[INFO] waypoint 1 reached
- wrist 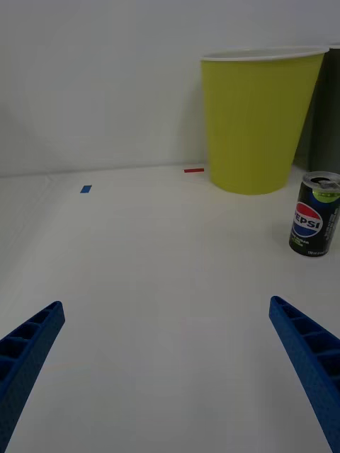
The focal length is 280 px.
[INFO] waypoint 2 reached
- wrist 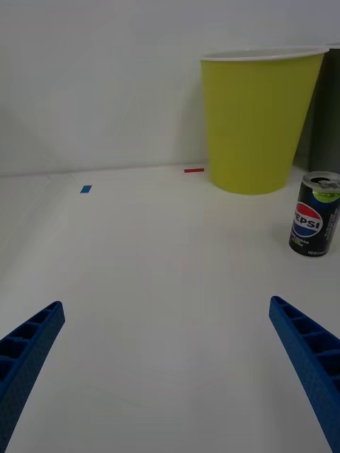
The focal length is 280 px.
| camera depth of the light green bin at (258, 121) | 44.9 cm |
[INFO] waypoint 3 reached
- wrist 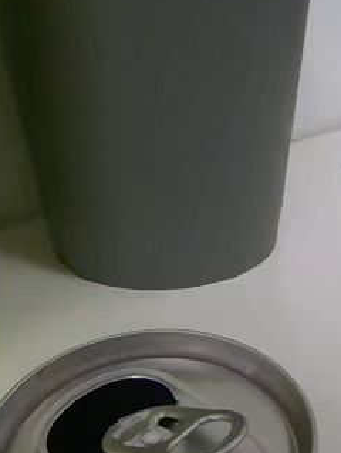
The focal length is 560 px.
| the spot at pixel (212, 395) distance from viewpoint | 9.4 cm |
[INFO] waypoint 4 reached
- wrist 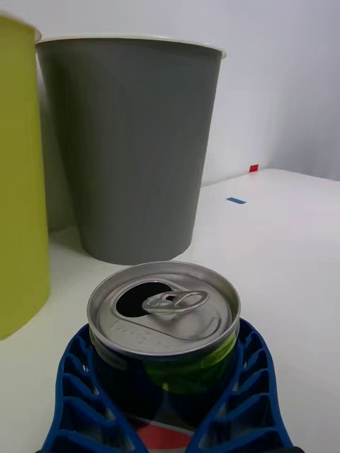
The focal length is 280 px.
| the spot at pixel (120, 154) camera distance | 27.3 cm |
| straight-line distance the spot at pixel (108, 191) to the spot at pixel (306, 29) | 72.7 cm |
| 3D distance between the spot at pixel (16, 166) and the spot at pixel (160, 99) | 13.5 cm |
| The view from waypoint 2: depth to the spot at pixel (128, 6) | 50.6 cm |
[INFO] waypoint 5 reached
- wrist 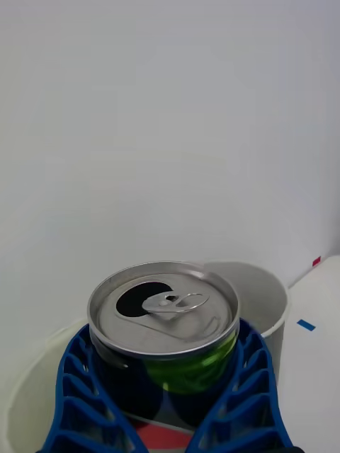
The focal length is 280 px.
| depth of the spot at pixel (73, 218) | 38.7 cm |
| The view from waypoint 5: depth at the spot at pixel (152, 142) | 42.7 cm |
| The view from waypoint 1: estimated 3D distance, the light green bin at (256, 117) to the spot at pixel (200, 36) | 22.5 cm |
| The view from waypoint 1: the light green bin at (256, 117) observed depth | 44.7 cm |
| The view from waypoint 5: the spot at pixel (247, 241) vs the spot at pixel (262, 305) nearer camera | the spot at pixel (262, 305) |
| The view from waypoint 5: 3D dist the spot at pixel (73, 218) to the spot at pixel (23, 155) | 10.2 cm |
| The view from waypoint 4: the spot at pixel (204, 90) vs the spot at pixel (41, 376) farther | the spot at pixel (204, 90) |
